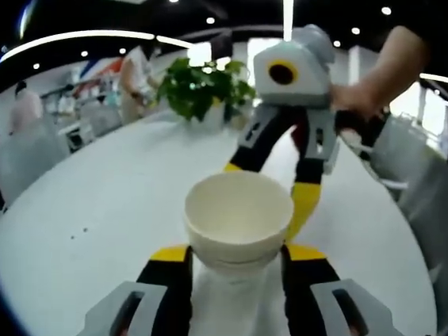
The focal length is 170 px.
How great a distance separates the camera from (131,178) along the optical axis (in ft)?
1.187

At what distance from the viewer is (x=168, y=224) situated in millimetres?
237

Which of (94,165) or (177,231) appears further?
(94,165)

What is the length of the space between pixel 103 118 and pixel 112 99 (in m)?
1.714

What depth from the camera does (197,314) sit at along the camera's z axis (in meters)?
0.121

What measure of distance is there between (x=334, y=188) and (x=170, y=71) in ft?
2.140

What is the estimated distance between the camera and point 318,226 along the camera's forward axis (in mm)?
215

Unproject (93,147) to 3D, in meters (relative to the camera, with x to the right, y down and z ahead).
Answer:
(-0.635, -0.108, 0.633)

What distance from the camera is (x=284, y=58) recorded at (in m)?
0.117

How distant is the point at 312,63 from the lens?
11.1 cm

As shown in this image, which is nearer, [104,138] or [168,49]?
[104,138]

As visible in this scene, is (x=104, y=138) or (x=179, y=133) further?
(x=104, y=138)

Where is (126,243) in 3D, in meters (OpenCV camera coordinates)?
(-0.145, 0.108, 0.200)

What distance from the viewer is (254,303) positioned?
0.430ft

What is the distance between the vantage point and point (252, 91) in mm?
593

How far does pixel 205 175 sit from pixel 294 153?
0.858 feet

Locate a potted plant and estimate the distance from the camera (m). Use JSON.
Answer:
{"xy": [200, 89], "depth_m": 0.520}

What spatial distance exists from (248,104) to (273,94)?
496 mm
